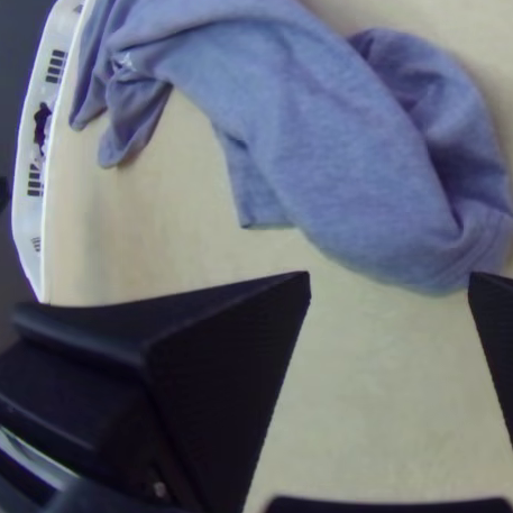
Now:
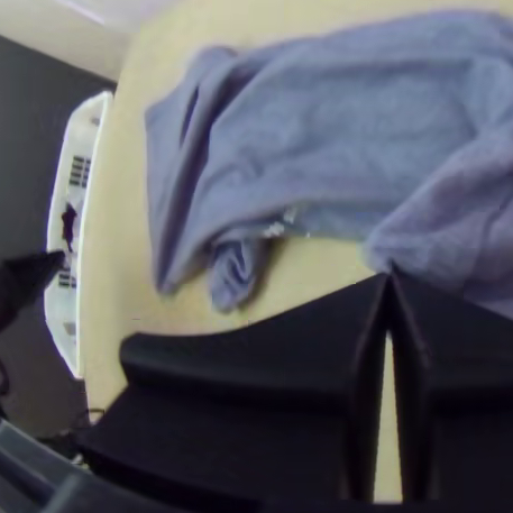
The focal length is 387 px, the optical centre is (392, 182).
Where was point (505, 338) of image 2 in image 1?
on the gripper
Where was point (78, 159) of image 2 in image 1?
[56, 54]
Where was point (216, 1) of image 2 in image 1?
out of view
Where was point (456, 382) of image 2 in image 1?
on the gripper
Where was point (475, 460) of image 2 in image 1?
on the gripper
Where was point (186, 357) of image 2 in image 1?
on the gripper
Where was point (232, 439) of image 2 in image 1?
on the gripper
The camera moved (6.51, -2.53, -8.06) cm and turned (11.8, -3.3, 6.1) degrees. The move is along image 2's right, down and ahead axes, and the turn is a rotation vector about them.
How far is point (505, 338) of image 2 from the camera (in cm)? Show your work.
In image 1: it moves with the camera, so can't triangulate
Estimated depth ~ 5.2 cm
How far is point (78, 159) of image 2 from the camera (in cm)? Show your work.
In image 1: (56, 54)
Lens distortion: too large to triangulate
Estimated depth ~ 76.8 cm
